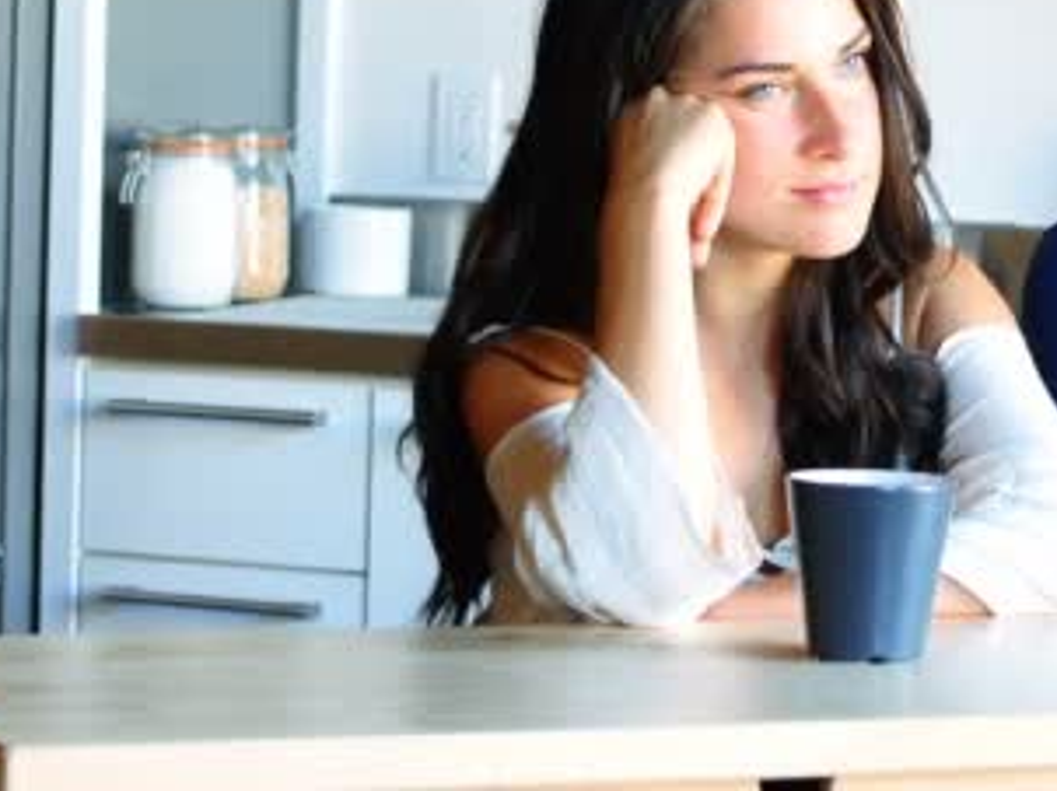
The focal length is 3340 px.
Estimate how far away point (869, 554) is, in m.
1.532
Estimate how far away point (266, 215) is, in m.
3.766
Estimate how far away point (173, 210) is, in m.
3.600
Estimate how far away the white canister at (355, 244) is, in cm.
382.0
